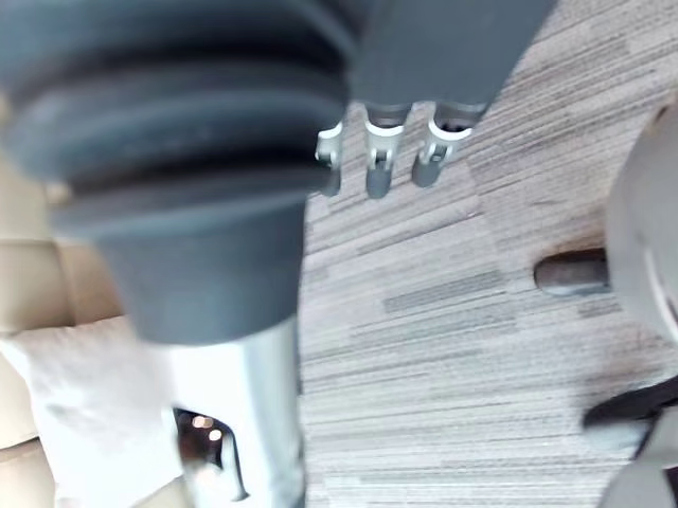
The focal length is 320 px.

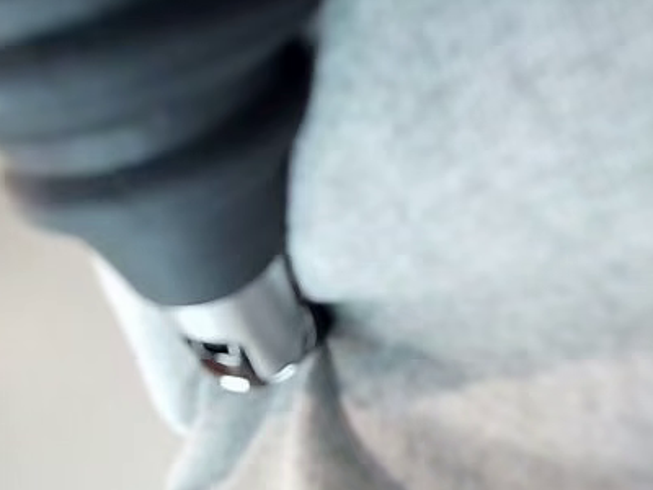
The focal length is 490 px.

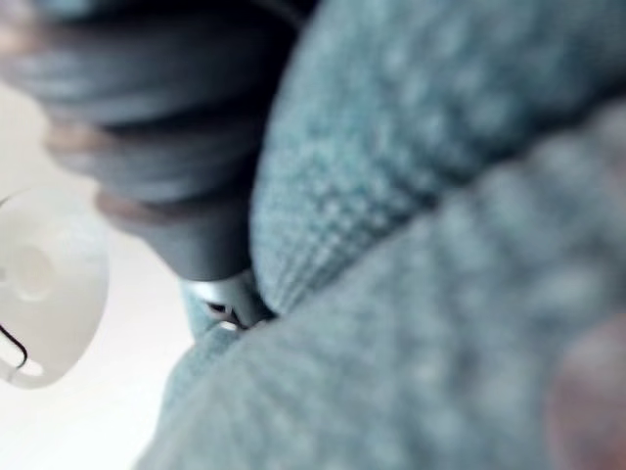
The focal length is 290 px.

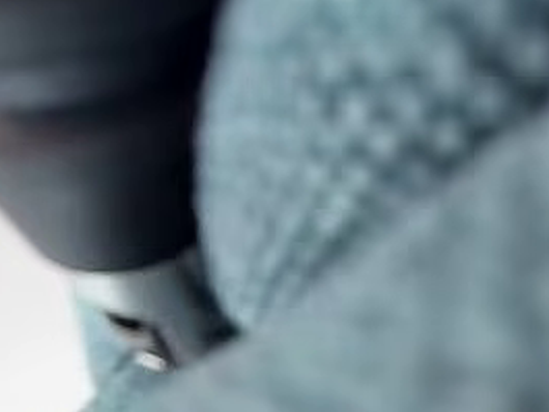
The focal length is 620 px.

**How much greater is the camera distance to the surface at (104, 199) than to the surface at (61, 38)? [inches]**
Approx. 0.9 inches

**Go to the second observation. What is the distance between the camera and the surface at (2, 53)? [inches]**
Approx. 2.1 inches

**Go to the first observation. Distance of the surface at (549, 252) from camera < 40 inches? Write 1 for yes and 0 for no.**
1

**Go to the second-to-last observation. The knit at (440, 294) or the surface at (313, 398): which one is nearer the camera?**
The knit at (440, 294)

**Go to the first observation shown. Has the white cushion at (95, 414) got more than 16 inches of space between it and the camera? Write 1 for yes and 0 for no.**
1

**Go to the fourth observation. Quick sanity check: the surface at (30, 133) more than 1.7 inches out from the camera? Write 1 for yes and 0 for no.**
1

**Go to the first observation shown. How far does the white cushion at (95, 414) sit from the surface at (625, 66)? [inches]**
Approx. 40.7 inches

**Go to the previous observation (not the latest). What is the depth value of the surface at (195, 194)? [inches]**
Approx. 2.9 inches

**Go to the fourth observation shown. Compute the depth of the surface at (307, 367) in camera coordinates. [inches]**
Approx. 3.1 inches

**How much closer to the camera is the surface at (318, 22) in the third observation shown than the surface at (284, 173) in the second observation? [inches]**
1.1 inches

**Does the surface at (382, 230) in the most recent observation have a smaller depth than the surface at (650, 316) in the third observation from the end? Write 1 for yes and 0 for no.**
0

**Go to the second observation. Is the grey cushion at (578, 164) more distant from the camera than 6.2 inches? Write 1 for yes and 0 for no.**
0

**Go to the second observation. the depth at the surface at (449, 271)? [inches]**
Approx. 3.4 inches

